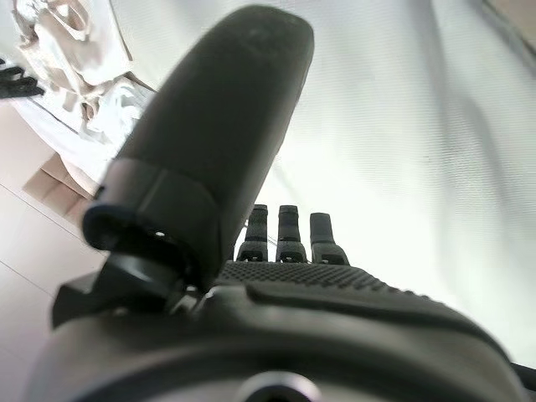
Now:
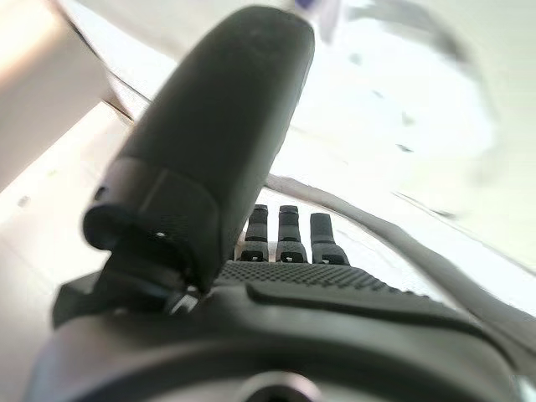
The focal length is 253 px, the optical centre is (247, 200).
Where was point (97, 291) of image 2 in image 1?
on the gripper
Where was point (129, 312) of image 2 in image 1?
on the gripper
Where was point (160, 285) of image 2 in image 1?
on the gripper
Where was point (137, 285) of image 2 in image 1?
on the gripper
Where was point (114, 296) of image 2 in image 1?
on the gripper
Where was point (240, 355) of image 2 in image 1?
on the gripper
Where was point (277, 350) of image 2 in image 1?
on the gripper
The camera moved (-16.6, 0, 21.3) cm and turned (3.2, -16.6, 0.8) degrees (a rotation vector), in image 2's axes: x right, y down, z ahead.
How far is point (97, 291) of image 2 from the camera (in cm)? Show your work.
In image 1: it moves with the camera, so can't triangulate
Depth ≈ 5.3 cm
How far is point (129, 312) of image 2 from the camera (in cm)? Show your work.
In image 1: it moves with the camera, so can't triangulate
Depth ≈ 5.4 cm
